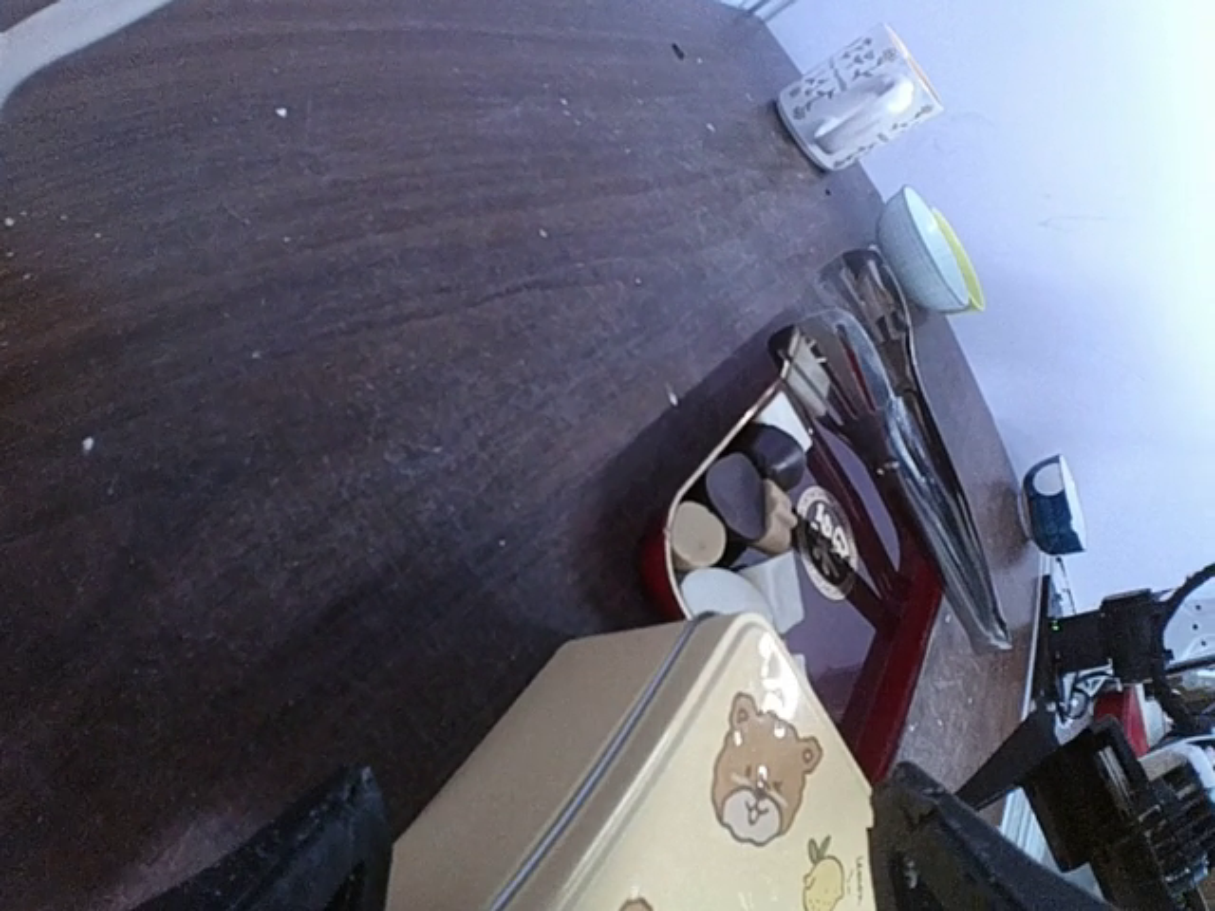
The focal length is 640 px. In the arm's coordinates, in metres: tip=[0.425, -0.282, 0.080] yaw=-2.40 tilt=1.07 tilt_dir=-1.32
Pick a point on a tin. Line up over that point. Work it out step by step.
Tin: pixel (665, 799)
Going straight down, the gripper lands at: (520, 794)
Gap right in the picture ≈ 0.019 m
Gap up in the picture ≈ 0.000 m
Picture right, in the arm's axes = (cos(yaw), sin(yaw)) = (cos(-2.40), sin(-2.40)) = (-0.737, -0.675)
Picture up, in the arm's axes = (-sin(yaw), cos(yaw)) = (0.675, -0.737)
Move = gap right * picture right + gap up * picture up = 0.019 * (-0.737, -0.675) + 0.000 * (0.675, -0.737) = (-0.014, -0.013) m
Goal = tip + move = (0.425, -0.282) + (-0.014, -0.013) = (0.411, -0.295) m
Distance to move = sqrt((-0.014)^2 + (-0.013)^2) = 0.019 m
Lined up to begin with (within 0.02 m)? 0.019 < 0.02, so yes
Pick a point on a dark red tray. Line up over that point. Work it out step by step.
Dark red tray: pixel (910, 648)
Going straight down, the gripper lands at: (520, 794)
Gap right in the picture ≈ 0.249 m
Gap up in the picture ≈ 0.060 m
Picture right, in the arm's axes = (cos(yaw), sin(yaw)) = (cos(-2.40), sin(-2.40)) = (-0.737, -0.675)
Picture up, in the arm's axes = (-sin(yaw), cos(yaw)) = (0.675, -0.737)
Move = gap right * picture right + gap up * picture up = 0.249 * (-0.737, -0.675) + 0.060 * (0.675, -0.737) = (-0.143, -0.212) m
Goal = tip + move = (0.425, -0.282) + (-0.143, -0.212) = (0.282, -0.494) m
Distance to move = sqrt((-0.143)^2 + (-0.212)^2) = 0.256 m
Lined up to begin with (within 0.02 m)? 0.256 >= 0.02, so no
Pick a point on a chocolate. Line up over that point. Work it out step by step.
Chocolate: pixel (745, 498)
Going straight down, the gripper lands at: (520, 794)
Gap right in the picture ≈ 0.097 m
Gap up in the picture ≈ 0.100 m
Picture right, in the arm's axes = (cos(yaw), sin(yaw)) = (cos(-2.40), sin(-2.40)) = (-0.737, -0.675)
Picture up, in the arm's axes = (-sin(yaw), cos(yaw)) = (0.675, -0.737)
Move = gap right * picture right + gap up * picture up = 0.097 * (-0.737, -0.675) + 0.100 * (0.675, -0.737) = (-0.004, -0.139) m
Goal = tip + move = (0.425, -0.282) + (-0.004, -0.139) = (0.421, -0.421) m
Distance to move = sqrt((-0.004)^2 + (-0.139)^2) = 0.139 m
Lined up to begin with (within 0.02 m)? 0.139 >= 0.02, so no
